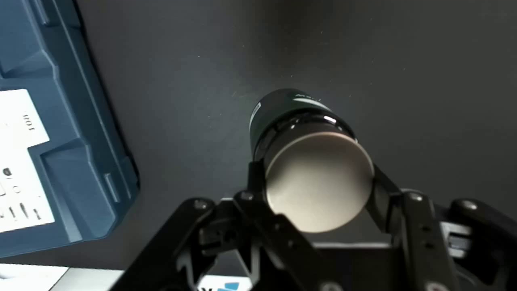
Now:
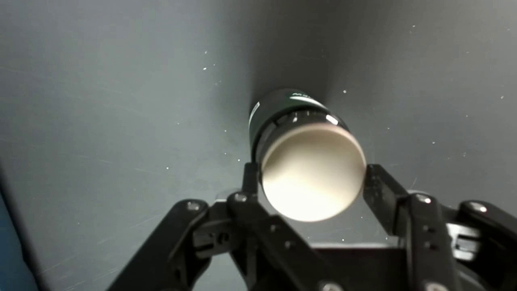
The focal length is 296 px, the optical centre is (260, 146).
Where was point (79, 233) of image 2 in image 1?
[147, 109]
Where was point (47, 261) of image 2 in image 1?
[128, 131]
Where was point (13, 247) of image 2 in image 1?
[110, 117]
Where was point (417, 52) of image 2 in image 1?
out of view
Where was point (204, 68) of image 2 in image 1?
out of view
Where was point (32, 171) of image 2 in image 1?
[116, 66]
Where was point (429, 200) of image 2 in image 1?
on the gripper
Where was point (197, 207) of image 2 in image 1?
on the gripper
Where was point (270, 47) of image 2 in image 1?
out of view
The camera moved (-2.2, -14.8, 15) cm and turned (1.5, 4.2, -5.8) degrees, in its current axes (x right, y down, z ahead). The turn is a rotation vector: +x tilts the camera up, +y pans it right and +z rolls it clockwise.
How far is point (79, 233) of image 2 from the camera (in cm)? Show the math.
Match in image 1: (147, 109)
Lens distortion: small
Corrected for the turn = (147, 109) rotated by (-1.5, -4.2, 5.8) degrees = (126, 103)
Disparity in y = 103 - 233 = -130 px
Pixels from centre = 103 - 146 = -43 px
Depth = (focal length * move down - pixels from centre * move ahead) / disparity = (296 * (-14.8) - (-43) * 15) / (-130) = (-4380.8 - (-645)) / (-130) = -3735.8 / (-130) = 28.7 cm
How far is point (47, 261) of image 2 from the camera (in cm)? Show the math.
Match in image 1: (128, 131)
Lens distortion: small
Corrected for the turn = (128, 131) rotated by (-1.5, -4.2, 5.8) degrees = (103, 124)
Disparity in y = 124 - 261 = -137 px
Pixels from centre = 124 - 146 = -22 px
Depth = (focal length * move down - pixels from centre * move ahead) / disparity = (296 * (-14.8) - (-22) * 15) / (-137) = (-4380.8 - (-330)) / (-137) = -4050.8 / (-137) = 29.6 cm
